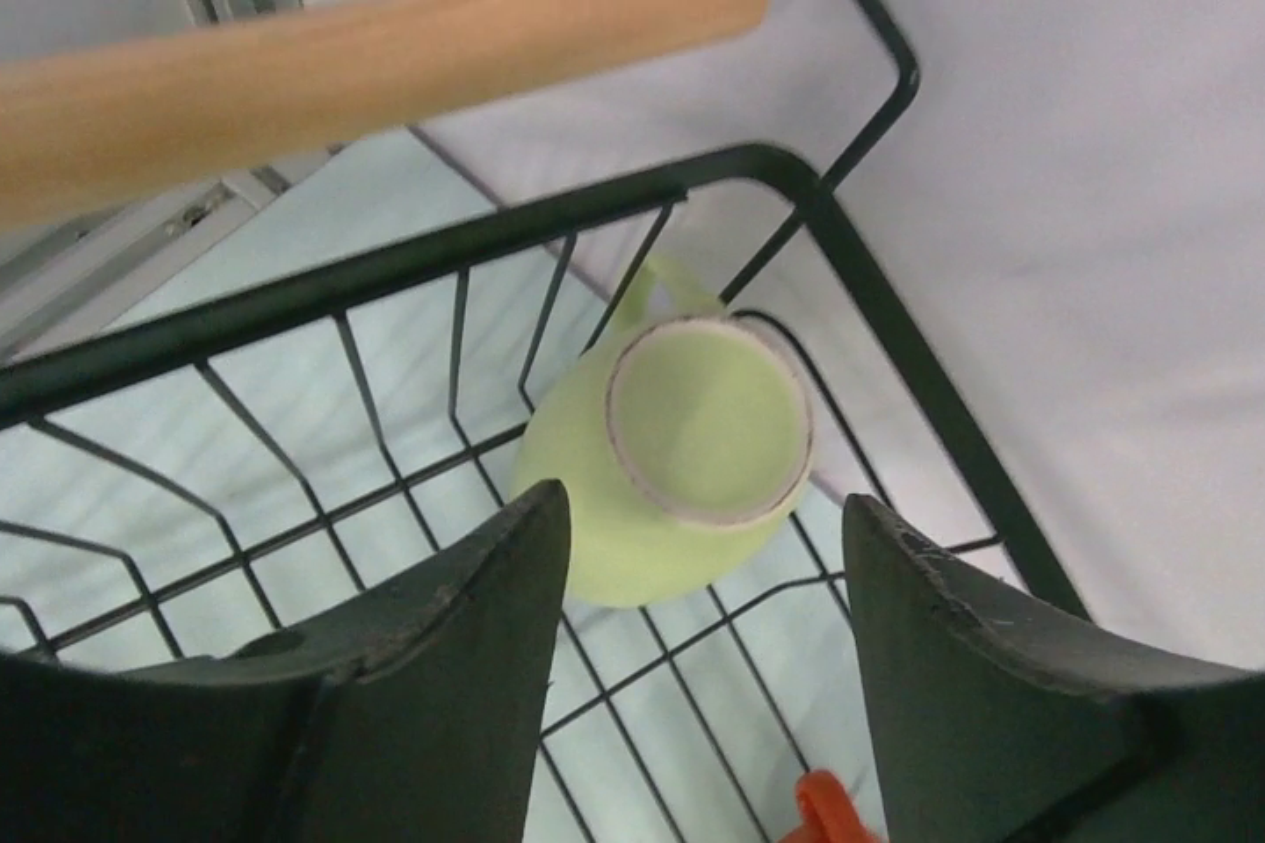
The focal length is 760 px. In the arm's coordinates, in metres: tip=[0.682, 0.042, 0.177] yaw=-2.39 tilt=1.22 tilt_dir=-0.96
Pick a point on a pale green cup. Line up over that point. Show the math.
Pale green cup: at (670, 429)
Where the gripper would land: (669, 532)
Gap right in the picture ~ -0.001 m
Gap up in the picture ~ 0.024 m
Picture right, in the arm's axes = (cos(yaw), sin(yaw)) = (cos(-2.39), sin(-2.39)) = (-0.731, -0.683)
Picture up, in the arm's axes = (-sin(yaw), cos(yaw)) = (0.683, -0.731)
Move = gap right * picture right + gap up * picture up = -0.001 * (-0.731, -0.683) + 0.024 * (0.683, -0.731) = (0.017, -0.017) m
Target = tip + move = (0.682, 0.042) + (0.017, -0.017) = (0.699, 0.025) m
Length of the move = sqrt(0.017**2 + (-0.017)**2) = 0.024 m
Lined up before moving (within 0.02 m)? 0.024 >= 0.02, so no
